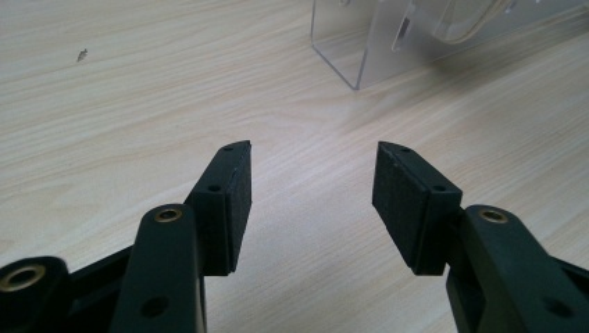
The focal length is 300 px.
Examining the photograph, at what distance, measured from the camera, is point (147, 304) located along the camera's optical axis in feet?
0.16

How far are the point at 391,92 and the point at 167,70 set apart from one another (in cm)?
17.1

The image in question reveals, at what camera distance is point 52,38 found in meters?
0.25

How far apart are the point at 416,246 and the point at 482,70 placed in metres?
0.23

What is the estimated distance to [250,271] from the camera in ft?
0.48

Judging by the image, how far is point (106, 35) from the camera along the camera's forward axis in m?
0.25

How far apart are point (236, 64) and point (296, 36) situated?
62mm

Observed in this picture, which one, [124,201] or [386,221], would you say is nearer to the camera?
[386,221]

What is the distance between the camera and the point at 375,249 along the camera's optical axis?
0.16 meters

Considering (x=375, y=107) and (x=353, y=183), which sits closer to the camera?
(x=353, y=183)

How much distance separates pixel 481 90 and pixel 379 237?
0.15 meters

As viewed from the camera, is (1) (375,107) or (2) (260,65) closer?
(1) (375,107)

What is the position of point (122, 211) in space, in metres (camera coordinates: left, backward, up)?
(0.093, -0.163, -0.024)

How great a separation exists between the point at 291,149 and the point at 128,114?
0.11m

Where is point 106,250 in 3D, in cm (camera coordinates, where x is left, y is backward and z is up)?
(9.5, -15.1, -4.2)

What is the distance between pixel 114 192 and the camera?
6.66 inches

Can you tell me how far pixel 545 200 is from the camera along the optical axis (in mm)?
177

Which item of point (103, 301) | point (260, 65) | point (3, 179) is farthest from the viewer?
point (260, 65)

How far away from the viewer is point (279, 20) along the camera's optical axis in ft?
0.90

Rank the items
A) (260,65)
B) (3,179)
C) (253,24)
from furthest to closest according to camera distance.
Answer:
(253,24)
(260,65)
(3,179)

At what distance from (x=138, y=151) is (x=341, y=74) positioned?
0.503 ft

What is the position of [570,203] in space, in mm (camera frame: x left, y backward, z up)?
(-163, -177, -22)

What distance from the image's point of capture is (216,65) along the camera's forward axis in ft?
0.77
